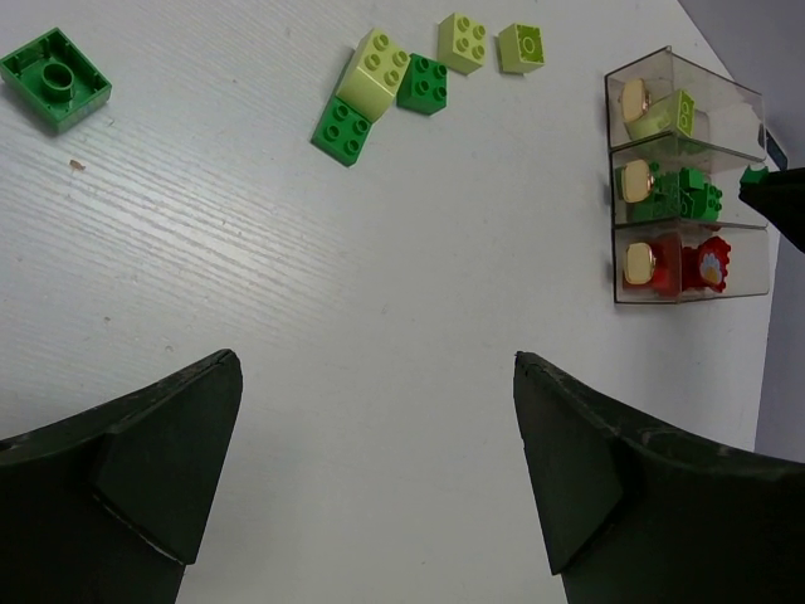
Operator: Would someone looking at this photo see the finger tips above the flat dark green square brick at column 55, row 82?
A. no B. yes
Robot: A.
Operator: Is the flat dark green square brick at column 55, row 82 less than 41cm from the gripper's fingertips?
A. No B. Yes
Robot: B.
